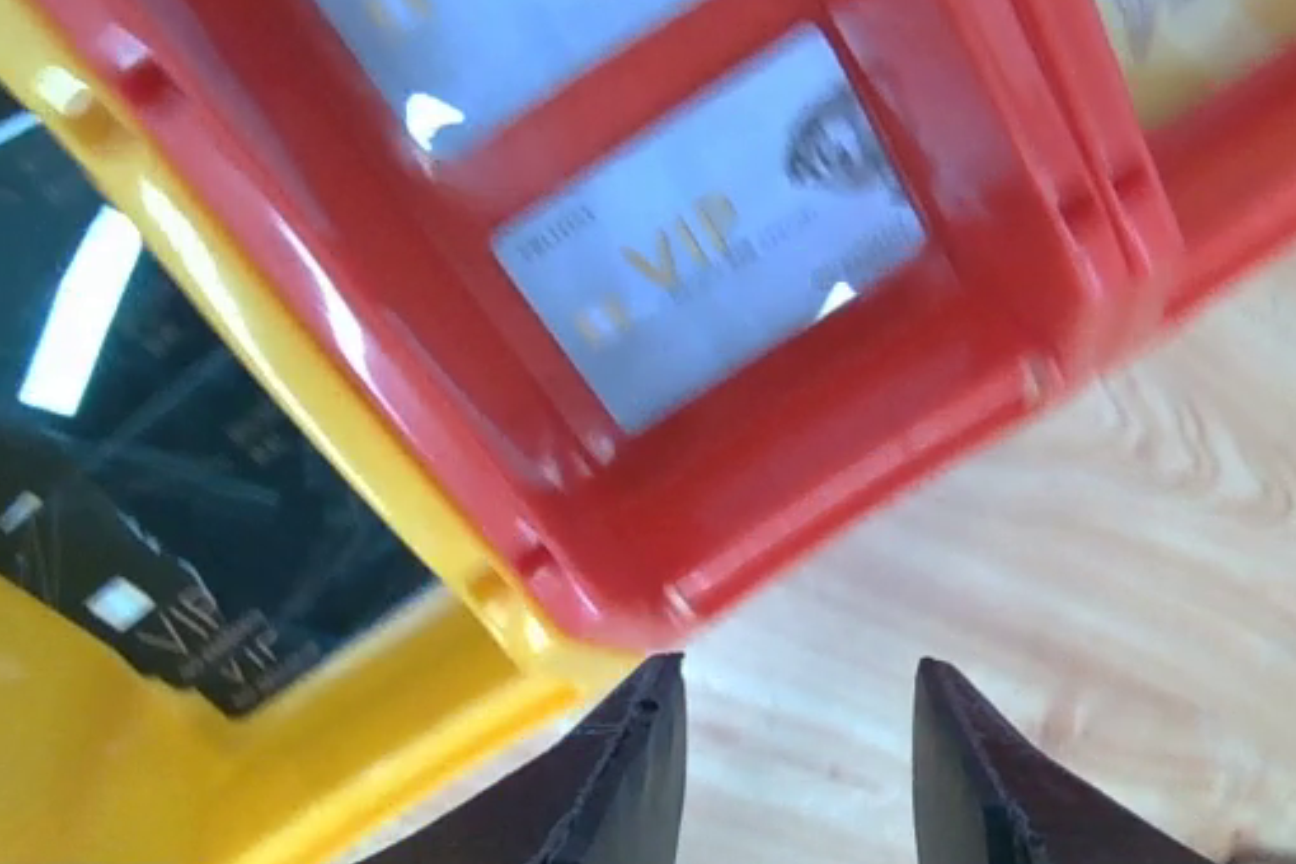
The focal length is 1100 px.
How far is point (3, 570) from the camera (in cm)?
23.7
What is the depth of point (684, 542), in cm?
24.3
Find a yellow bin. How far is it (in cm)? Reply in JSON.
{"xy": [125, 631], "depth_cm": 25.0}
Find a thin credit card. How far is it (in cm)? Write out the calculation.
Position in the image: (738, 219)
Edge pixels: (560, 342), (875, 132)
Size in pixels = √((875 - 560)² + (342 - 132)²) = 379 px
Real size ≈ 8.6 cm
Depth = focal length × real size / size in pixels = 1100 × 8.6 / 379 = 25.0 cm
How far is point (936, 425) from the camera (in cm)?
23.8
